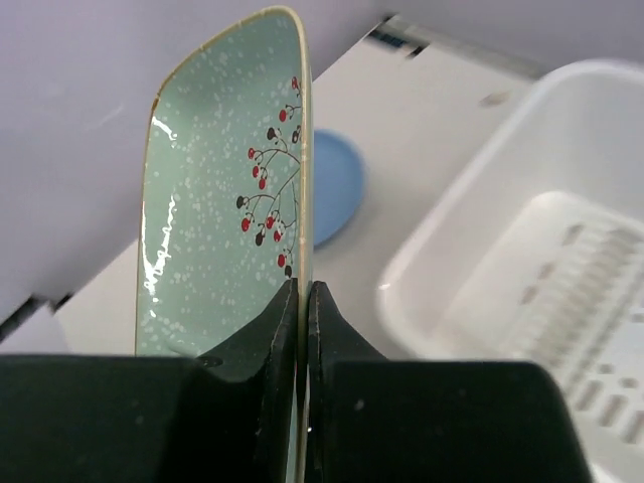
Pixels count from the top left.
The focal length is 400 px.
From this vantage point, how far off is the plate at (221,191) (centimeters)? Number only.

19.9

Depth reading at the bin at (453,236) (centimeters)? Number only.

34.3

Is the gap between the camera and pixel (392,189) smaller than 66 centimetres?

yes

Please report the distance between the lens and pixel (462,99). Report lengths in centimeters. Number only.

55.7

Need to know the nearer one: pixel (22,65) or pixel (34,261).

pixel (22,65)

